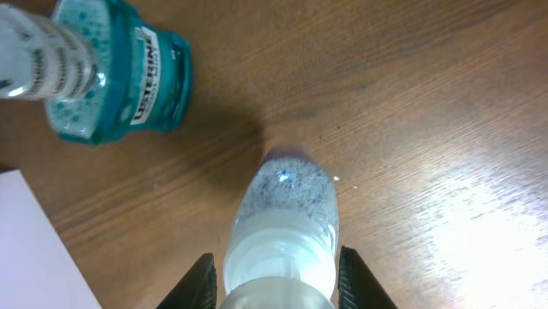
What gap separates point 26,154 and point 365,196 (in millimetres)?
318

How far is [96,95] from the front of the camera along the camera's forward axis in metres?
0.144

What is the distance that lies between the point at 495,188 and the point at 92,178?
1.208 feet

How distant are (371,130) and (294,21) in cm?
11.4

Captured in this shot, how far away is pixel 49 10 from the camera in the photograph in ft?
0.879

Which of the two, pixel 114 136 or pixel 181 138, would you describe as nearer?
pixel 114 136

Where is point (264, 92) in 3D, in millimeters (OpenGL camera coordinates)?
(-9, 54, -276)

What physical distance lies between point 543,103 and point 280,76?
0.224 metres

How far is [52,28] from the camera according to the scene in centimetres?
11.2

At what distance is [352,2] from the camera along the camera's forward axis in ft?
0.866

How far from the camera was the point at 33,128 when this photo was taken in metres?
0.284

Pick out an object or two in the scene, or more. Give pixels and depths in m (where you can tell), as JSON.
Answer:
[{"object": "container", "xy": [6, 243], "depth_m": 0.247}, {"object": "clear bottle", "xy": [283, 214]}]

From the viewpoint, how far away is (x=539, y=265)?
29.7 centimetres

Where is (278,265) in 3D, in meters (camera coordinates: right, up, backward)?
(0.001, -0.034, -0.096)

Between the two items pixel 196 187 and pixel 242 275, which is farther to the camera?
pixel 196 187

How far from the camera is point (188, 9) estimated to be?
10.48 inches

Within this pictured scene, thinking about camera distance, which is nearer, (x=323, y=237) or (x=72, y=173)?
(x=323, y=237)

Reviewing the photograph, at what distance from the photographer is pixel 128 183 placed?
290 millimetres
